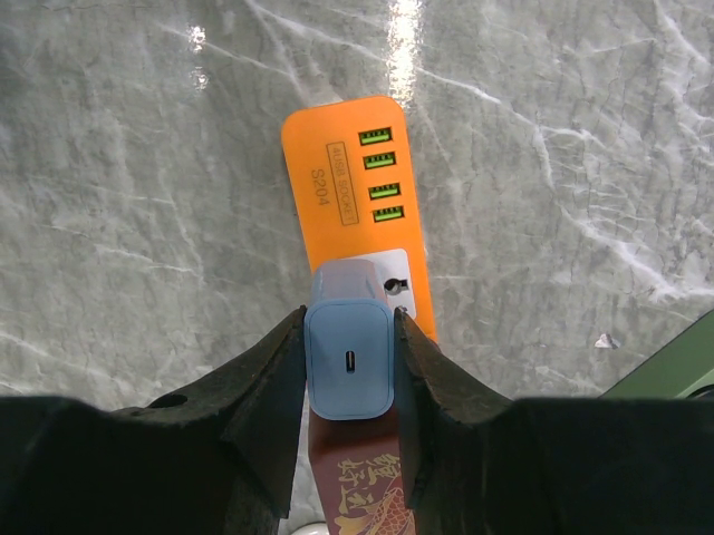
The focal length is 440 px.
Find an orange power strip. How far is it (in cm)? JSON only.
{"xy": [348, 158], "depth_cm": 17.1}
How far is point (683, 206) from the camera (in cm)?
21.6
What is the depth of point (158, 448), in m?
0.045
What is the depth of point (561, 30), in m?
0.189
